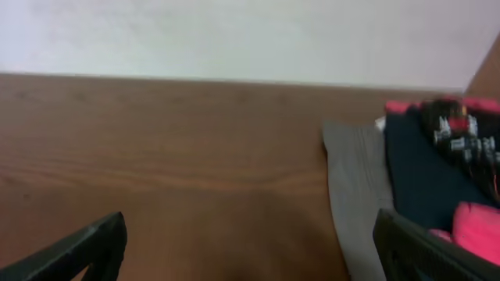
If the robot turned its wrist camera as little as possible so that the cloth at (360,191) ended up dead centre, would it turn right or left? Right.
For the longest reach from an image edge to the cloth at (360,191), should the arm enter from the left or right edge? Left.
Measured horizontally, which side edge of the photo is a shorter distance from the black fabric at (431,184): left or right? Right.
